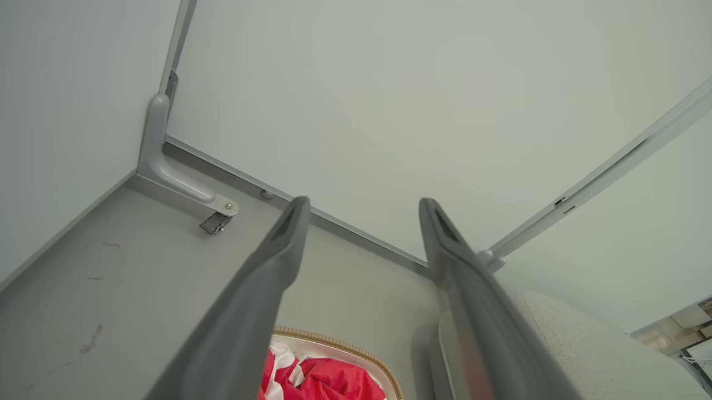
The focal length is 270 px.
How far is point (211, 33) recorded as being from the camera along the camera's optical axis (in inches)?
19.53

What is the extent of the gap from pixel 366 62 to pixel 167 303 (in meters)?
0.58

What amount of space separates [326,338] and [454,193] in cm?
48.0

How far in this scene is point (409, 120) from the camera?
59.7 centimetres

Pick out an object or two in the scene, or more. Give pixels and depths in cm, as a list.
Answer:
- basket (339,347): 44.4 cm

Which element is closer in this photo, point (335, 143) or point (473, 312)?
point (473, 312)

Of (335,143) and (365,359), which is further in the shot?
(335,143)

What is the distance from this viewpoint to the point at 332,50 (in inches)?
20.19

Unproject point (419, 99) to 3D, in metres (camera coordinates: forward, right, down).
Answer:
(0.569, 0.132, -0.193)

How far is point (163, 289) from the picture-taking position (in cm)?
47.9

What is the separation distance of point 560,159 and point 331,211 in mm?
601

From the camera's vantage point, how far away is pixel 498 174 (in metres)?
0.68

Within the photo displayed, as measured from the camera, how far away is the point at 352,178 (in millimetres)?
692

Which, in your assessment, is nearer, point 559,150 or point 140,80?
point 140,80

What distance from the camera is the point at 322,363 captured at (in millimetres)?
411

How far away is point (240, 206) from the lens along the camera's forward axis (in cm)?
71.2

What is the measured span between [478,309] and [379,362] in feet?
1.59

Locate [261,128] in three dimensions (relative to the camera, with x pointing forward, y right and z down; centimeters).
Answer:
(61.1, -21.7, -14.2)
